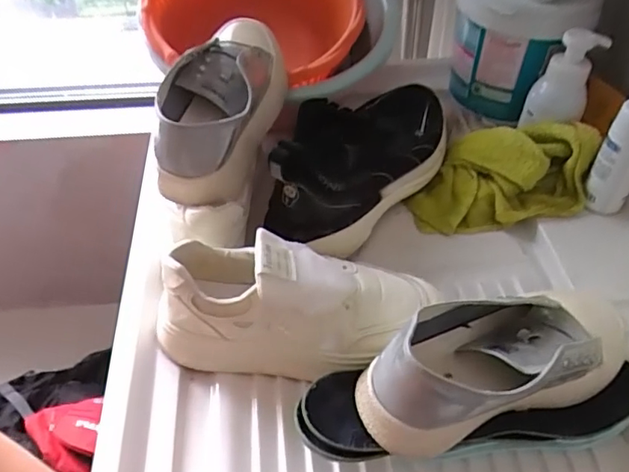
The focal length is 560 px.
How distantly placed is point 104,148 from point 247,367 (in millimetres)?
970

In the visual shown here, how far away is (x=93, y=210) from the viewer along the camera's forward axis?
150.5cm

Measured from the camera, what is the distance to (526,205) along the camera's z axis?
65.3 centimetres

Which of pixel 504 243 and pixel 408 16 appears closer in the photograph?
pixel 504 243

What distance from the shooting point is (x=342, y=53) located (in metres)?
0.704

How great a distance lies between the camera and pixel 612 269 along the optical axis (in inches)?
23.98

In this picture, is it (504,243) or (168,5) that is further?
(168,5)

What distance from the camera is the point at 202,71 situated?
576mm

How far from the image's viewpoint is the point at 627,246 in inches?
24.30

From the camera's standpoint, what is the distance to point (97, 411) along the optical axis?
117.8cm

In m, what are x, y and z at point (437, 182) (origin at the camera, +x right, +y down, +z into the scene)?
(0.154, -0.067, 0.698)

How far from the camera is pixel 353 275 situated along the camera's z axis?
502 millimetres

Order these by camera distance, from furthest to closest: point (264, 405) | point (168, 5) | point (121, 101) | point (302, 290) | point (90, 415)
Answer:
1. point (121, 101)
2. point (90, 415)
3. point (168, 5)
4. point (264, 405)
5. point (302, 290)

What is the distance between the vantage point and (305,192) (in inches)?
21.94

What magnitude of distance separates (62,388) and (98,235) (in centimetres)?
42.6

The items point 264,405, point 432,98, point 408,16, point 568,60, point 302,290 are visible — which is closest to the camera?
point 302,290

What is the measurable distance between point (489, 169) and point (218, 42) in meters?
0.350

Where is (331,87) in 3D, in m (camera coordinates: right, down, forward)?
(0.021, -0.185, 0.697)

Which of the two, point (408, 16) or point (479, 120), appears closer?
point (479, 120)

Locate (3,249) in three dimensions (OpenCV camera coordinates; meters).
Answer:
(-0.869, 0.039, 1.557)

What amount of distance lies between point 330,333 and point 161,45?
42.0cm

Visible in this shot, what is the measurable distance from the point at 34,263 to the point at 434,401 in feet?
4.996

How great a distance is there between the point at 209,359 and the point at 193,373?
0.024 m
